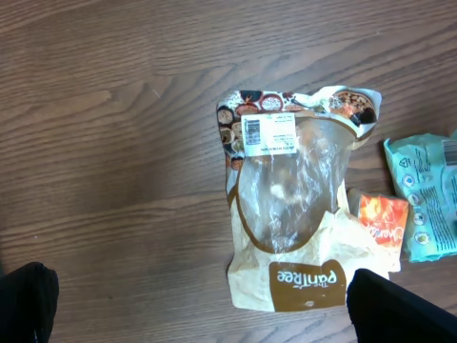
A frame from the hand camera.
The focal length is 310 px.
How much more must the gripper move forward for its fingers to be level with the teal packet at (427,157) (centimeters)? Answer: 20.2cm
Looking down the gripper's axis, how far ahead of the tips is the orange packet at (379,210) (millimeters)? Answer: 177mm
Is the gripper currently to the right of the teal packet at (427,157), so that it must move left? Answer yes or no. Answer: No
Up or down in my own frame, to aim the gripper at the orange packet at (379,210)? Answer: Down
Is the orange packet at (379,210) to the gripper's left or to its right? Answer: Right
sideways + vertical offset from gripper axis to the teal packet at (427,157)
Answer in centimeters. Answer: 22.2cm right; 4.5cm down
